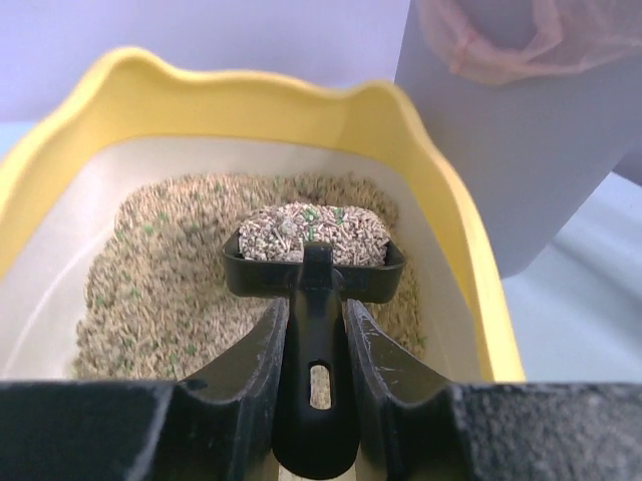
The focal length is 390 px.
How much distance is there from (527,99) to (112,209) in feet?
1.07

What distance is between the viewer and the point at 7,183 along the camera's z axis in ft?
0.58

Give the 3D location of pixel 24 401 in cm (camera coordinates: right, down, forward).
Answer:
(-2.8, 1.5, 3.6)

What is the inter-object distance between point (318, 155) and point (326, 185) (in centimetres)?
2.9

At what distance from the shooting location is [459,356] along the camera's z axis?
0.780ft

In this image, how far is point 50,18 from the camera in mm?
432

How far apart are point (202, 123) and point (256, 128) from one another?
0.04 meters

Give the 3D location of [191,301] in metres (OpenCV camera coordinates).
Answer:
(-0.095, 0.041, 0.278)

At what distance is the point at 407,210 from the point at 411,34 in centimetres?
13.9

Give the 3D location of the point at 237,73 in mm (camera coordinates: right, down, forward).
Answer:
(-66, -129, 296)

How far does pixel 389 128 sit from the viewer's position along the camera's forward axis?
1.013ft

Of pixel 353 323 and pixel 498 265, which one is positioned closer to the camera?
pixel 353 323

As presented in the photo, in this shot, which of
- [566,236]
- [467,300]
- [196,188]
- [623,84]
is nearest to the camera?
[467,300]

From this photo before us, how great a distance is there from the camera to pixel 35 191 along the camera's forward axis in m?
0.21

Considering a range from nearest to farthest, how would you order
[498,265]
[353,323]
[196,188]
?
[353,323] → [196,188] → [498,265]

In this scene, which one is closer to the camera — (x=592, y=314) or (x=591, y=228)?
(x=592, y=314)

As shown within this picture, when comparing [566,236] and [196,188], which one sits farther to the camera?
[566,236]

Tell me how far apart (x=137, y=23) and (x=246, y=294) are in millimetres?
455

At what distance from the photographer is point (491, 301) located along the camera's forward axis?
0.19m

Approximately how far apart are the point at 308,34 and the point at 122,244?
19.46 inches

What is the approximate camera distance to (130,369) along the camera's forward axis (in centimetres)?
24.3

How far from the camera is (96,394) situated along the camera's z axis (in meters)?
0.04

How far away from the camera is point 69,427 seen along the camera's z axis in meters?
0.04
